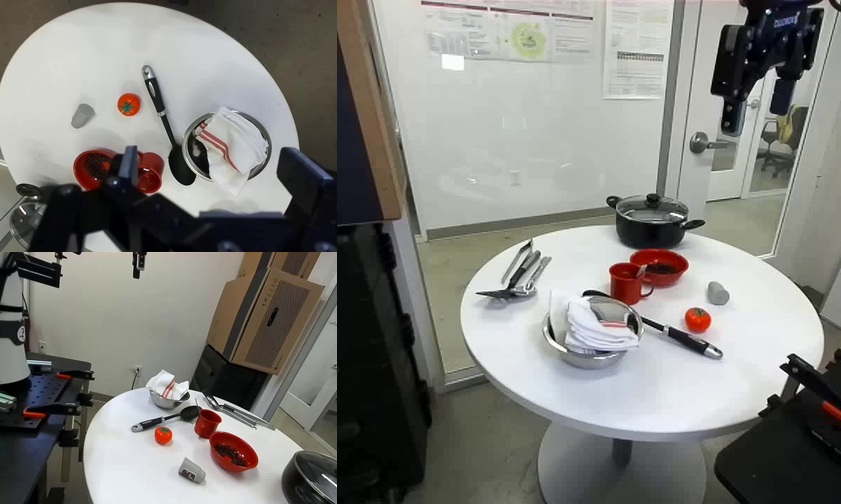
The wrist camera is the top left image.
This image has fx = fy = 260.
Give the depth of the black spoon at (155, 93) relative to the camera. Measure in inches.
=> Maybe 24.9 inches.
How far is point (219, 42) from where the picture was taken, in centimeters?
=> I'd say 57.8 centimeters.
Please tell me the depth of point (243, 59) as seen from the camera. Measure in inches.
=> 23.0 inches.
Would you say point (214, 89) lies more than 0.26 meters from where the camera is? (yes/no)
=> yes
